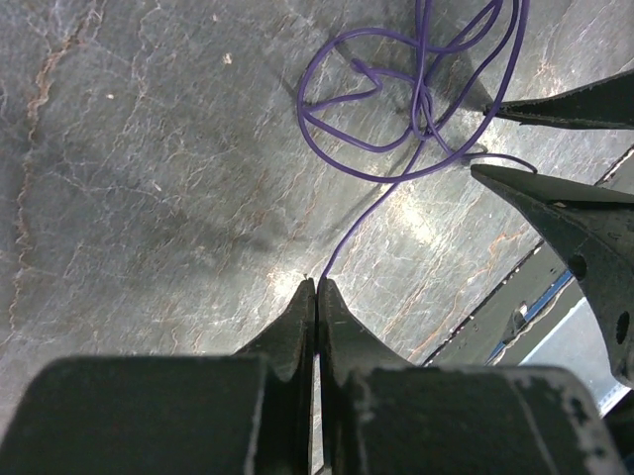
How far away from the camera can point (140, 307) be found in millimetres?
139

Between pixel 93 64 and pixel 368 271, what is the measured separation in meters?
0.135

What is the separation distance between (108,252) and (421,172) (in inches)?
4.97

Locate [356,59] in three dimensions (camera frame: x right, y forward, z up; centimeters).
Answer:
(1.1, 13.2, 6.1)

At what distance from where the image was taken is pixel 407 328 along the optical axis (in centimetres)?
22.9

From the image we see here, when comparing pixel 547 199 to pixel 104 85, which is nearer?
pixel 104 85

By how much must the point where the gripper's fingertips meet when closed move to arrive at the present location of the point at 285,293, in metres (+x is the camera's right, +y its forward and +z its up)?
(-0.014, 0.020, -0.004)

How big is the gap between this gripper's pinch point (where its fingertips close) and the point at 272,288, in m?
0.024

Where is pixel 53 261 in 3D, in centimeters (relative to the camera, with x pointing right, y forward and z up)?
(-8.2, 11.7, -0.7)

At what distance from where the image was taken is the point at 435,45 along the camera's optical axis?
5.69 inches

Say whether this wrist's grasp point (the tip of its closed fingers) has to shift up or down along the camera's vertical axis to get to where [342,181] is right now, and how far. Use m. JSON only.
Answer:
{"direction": "up", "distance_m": 0.042}

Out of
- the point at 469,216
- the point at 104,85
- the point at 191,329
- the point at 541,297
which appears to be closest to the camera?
the point at 104,85

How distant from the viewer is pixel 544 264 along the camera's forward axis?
0.271 metres

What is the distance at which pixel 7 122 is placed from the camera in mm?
96

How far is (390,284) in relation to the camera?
0.201m

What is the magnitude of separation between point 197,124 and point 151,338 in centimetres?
8.4

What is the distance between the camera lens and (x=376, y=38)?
0.132 metres

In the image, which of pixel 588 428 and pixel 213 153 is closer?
pixel 588 428

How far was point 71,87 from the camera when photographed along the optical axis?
3.89 inches

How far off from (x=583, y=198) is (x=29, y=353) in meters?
0.195

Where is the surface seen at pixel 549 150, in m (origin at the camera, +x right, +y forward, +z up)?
(0.124, 0.212, 0.048)

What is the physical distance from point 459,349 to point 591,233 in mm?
181

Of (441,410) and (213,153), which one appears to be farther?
(213,153)

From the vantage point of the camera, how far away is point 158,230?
128 millimetres

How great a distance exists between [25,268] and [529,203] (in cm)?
16.8

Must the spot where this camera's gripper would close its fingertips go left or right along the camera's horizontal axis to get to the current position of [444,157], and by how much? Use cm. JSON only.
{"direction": "right", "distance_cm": 5.7}

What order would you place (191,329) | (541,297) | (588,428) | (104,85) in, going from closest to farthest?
1. (588,428)
2. (104,85)
3. (191,329)
4. (541,297)
